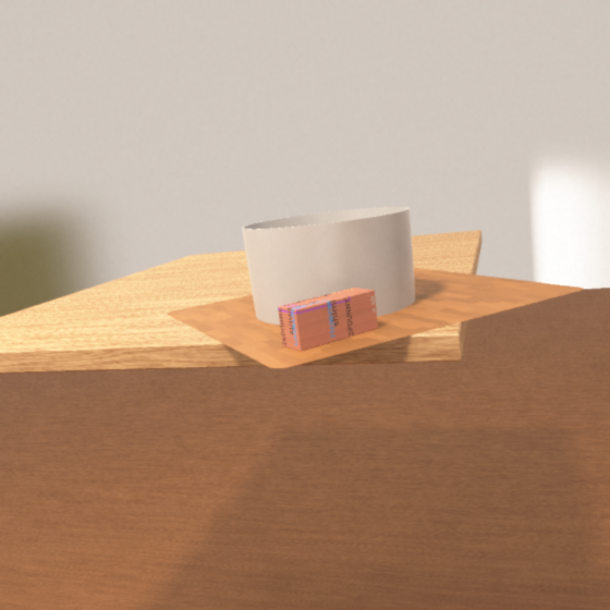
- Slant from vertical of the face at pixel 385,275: 1°
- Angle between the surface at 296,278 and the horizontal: 89°
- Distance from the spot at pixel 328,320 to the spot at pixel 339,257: 9.9 cm
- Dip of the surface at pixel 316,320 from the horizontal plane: 90°
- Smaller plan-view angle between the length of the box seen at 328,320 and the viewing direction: 57°
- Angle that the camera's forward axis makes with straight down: 79°
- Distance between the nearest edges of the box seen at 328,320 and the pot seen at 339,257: 1.9 cm
